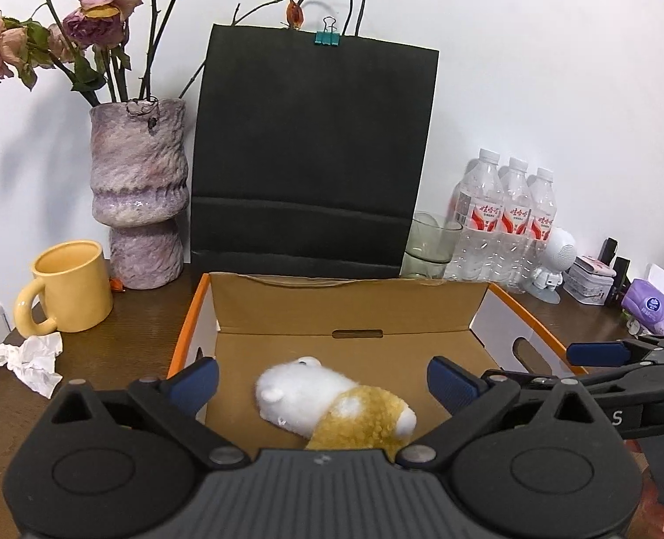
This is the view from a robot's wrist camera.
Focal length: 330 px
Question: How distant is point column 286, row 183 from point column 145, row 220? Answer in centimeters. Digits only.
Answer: 16.8

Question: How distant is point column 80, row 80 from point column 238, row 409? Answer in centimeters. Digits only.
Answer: 38.4

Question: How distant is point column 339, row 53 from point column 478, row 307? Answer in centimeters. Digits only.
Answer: 33.9

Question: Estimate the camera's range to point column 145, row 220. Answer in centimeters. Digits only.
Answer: 32.9

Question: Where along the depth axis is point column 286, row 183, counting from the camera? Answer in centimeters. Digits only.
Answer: 34.6

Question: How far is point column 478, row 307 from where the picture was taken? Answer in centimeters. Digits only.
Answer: 38.1

